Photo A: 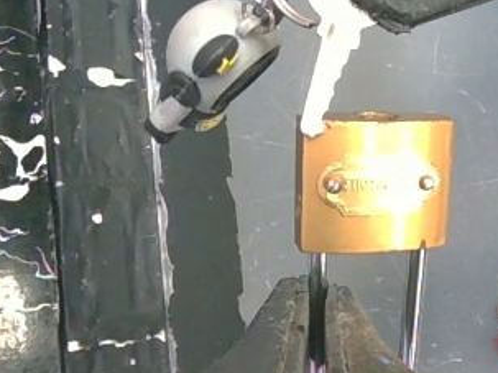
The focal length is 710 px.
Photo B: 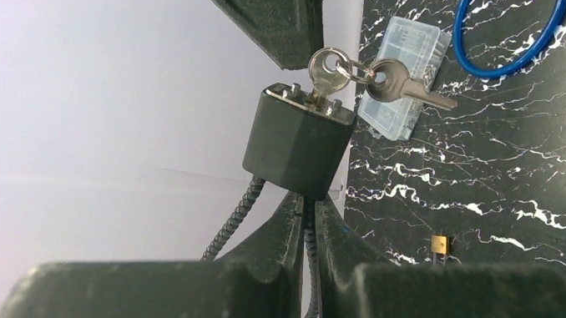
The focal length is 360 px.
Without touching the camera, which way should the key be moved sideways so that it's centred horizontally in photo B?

Left

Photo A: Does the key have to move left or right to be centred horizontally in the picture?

Left

